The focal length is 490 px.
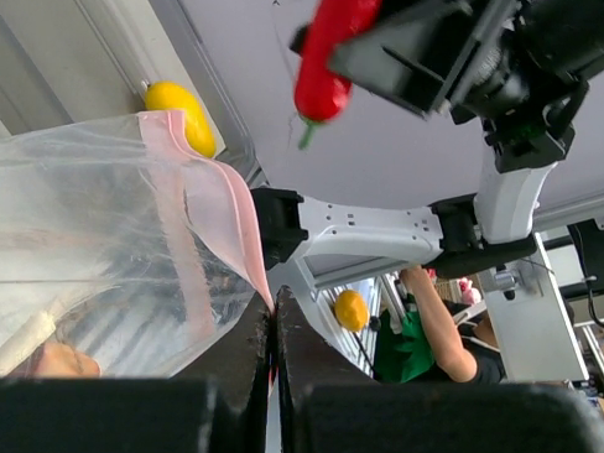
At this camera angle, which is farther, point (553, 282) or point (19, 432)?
point (553, 282)

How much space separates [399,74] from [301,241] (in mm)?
284

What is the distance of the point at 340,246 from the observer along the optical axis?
0.578m

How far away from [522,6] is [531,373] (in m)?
0.930

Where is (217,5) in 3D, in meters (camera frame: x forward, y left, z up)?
(0.753, 0.133, 0.345)

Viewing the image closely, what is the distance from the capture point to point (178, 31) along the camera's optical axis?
2.426 feet

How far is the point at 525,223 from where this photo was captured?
52.7 cm

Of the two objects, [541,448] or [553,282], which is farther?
[553,282]

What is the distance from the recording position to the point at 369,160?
845mm

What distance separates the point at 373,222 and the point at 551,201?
0.389 metres

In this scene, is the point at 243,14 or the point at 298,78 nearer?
the point at 298,78

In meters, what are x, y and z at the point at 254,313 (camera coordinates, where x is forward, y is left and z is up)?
(0.119, 0.012, -0.022)

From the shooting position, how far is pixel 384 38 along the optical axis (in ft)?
0.868

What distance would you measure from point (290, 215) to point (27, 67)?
30.7 cm

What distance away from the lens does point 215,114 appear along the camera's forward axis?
78.9 centimetres

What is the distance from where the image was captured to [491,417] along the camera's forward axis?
1.31 inches

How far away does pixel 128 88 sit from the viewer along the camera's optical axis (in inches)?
23.28
